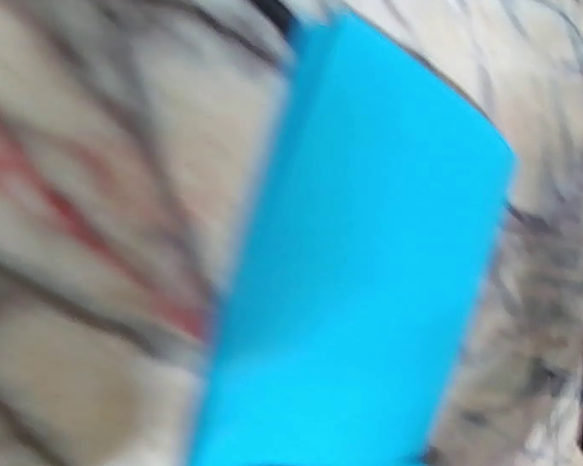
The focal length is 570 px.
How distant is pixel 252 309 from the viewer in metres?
0.111

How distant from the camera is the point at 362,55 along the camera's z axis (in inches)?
4.59

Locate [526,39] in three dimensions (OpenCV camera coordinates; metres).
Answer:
(0.079, -0.067, 0.174)

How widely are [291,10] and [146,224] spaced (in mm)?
48

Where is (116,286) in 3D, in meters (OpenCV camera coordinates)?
(-0.028, 0.008, 0.089)

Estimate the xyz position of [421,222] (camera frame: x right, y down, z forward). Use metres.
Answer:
(0.033, -0.003, 0.143)

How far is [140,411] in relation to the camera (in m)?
0.096

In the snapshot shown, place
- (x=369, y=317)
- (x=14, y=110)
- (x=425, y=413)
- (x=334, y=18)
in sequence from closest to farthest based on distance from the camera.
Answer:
(x=14, y=110)
(x=334, y=18)
(x=369, y=317)
(x=425, y=413)

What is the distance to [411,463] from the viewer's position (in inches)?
6.70

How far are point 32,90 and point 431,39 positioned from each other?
0.099 metres

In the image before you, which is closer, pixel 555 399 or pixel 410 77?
pixel 410 77

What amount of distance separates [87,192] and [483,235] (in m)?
0.122

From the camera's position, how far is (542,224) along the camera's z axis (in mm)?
211

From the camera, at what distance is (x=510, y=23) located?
0.164m

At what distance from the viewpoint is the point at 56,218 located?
7.9 cm

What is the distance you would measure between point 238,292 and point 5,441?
5.2cm

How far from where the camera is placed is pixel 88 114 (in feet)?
0.262

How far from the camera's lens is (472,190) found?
0.156 meters

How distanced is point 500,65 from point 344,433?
0.119 meters

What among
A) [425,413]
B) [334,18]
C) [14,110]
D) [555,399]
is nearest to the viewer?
[14,110]

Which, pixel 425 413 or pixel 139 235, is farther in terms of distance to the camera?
pixel 425 413

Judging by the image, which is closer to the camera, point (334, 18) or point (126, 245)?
point (126, 245)

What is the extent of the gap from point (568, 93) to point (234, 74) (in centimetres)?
17.2
